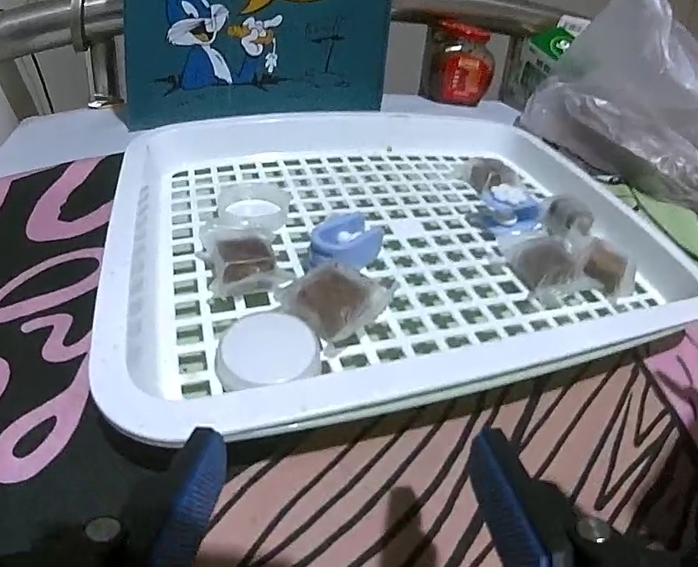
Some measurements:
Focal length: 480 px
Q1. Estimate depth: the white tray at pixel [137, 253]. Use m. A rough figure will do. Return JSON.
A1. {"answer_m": 0.19}

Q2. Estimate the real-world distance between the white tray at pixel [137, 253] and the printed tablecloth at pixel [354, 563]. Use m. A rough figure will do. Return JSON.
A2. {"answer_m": 0.15}

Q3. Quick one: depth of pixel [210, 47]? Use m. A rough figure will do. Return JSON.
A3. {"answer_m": 0.38}

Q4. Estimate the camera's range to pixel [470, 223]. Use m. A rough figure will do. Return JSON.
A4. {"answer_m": 0.28}

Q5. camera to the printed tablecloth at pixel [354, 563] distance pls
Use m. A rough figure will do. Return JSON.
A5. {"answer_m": 0.13}

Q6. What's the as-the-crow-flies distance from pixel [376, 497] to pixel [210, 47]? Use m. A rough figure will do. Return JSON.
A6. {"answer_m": 0.39}

